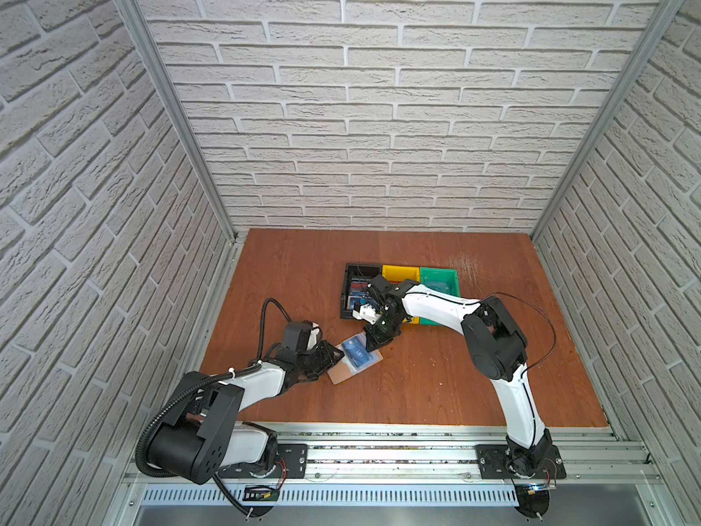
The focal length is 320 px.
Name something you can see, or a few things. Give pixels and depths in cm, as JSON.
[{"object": "aluminium base rail", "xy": [335, 458], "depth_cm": 77.0}]
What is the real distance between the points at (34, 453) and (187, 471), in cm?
33.7
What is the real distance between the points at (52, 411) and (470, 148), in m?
1.173
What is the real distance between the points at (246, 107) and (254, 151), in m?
0.135
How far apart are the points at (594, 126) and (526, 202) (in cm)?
31.4
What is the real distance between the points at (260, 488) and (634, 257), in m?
1.076
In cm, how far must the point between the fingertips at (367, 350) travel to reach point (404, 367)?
11.7
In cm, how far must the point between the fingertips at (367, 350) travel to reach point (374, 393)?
12.0
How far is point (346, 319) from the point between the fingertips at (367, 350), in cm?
12.2
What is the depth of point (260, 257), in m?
1.170
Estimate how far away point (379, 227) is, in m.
1.256
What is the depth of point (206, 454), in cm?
41.7
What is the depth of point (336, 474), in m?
0.739
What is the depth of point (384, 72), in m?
0.838
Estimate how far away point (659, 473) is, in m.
0.750
